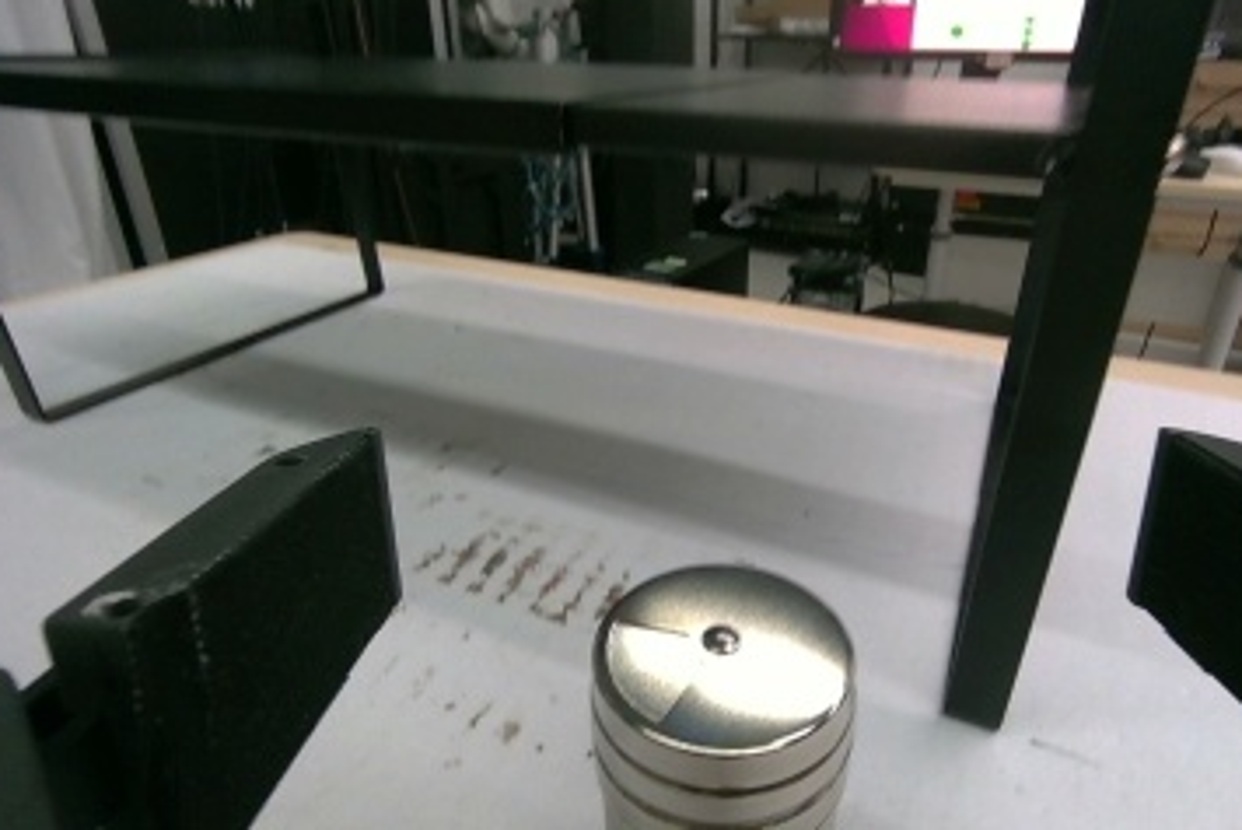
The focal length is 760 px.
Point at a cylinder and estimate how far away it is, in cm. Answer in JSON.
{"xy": [722, 688], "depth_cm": 10.9}
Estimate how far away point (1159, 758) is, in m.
0.192
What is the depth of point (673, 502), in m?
0.293
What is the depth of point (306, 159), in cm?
194.9
